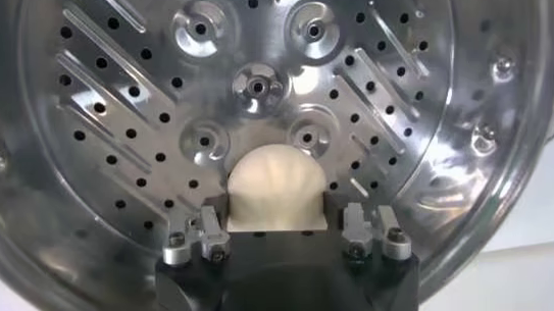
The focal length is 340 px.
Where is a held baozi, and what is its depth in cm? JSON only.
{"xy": [277, 180], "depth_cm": 23.4}
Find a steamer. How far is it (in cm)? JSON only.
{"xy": [511, 139], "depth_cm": 20.5}
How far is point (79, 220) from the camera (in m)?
0.209
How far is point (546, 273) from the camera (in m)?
0.550
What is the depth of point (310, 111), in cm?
23.8
